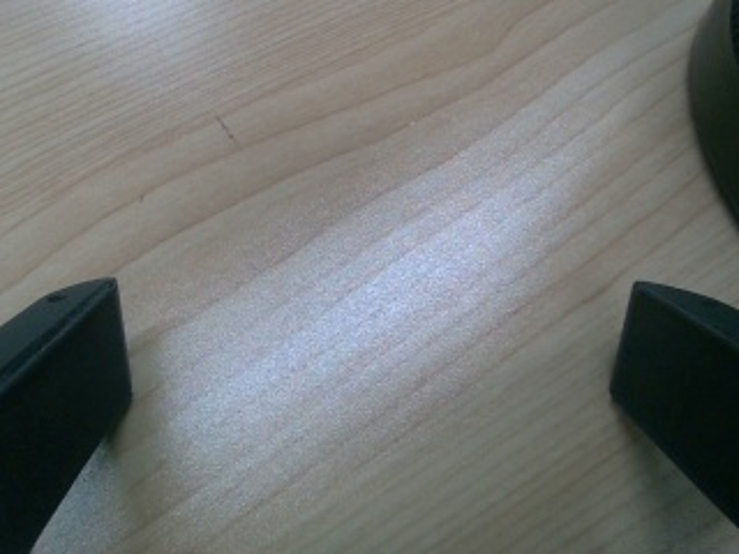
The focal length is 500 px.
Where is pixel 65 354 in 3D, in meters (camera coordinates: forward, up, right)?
(0.068, -0.011, -0.043)

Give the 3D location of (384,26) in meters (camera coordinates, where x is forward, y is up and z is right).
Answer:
(0.146, 0.073, 0.004)

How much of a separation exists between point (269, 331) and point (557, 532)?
66 mm

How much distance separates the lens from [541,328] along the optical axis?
0.11 m

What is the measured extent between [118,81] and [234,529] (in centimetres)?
11.7

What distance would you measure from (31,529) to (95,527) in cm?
3.0

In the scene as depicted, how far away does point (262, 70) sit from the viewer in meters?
0.14

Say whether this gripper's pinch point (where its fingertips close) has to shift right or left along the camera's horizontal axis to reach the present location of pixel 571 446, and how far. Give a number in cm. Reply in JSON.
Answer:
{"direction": "right", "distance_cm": 4.0}

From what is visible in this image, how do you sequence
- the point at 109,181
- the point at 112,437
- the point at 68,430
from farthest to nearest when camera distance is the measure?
the point at 109,181, the point at 112,437, the point at 68,430

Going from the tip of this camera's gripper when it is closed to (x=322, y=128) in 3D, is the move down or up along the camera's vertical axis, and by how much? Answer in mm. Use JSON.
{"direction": "up", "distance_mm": 46}

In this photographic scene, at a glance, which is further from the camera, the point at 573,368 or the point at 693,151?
the point at 693,151

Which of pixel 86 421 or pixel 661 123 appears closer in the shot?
pixel 86 421

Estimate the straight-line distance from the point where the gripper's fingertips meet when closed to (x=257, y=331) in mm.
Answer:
25

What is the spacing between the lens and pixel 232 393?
99 mm

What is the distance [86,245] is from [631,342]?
0.369 ft

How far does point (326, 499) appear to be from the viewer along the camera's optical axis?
9.2cm

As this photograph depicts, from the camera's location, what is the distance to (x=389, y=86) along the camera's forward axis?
13.6 centimetres

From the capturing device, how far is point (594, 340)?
110 millimetres

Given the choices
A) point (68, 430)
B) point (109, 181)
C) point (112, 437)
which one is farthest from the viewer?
point (109, 181)

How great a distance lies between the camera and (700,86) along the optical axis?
0.13 meters

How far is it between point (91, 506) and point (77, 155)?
83 millimetres

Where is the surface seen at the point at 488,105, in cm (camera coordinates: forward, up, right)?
(13.6, 4.5, 3.1)

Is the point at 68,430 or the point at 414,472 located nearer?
the point at 68,430

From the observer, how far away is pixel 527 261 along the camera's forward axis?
11.6 cm

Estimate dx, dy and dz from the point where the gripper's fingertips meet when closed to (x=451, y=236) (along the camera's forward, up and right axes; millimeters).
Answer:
(4, 17, 20)

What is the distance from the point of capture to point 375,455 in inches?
3.79

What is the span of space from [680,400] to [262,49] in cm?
12.8
